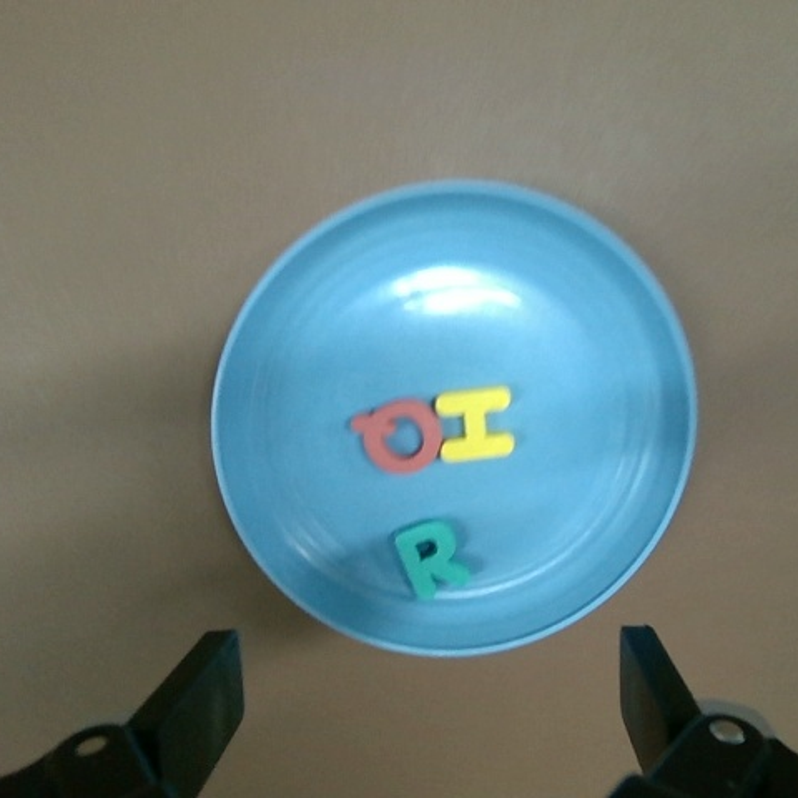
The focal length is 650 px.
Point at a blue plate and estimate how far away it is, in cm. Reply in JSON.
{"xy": [434, 291], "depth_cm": 26.8}
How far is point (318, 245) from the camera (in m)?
0.244
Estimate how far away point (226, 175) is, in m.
0.255
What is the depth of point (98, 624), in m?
0.281
